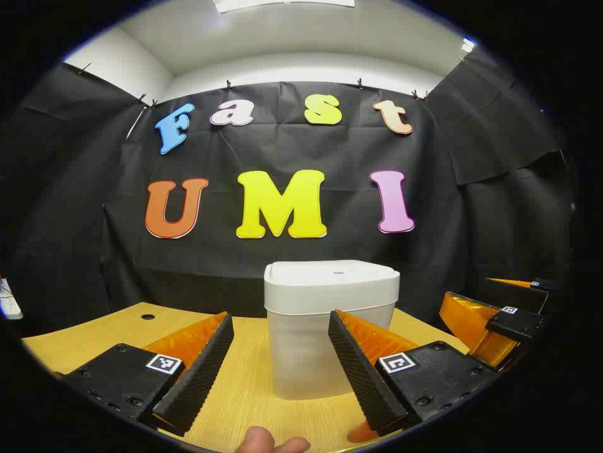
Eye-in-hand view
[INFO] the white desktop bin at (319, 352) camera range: 22.1 cm
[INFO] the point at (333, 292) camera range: 22.2 cm
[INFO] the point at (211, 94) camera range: 77.0 cm
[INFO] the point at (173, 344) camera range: 7.6 cm
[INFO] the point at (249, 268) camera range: 67.4 cm
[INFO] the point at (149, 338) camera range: 34.1 cm
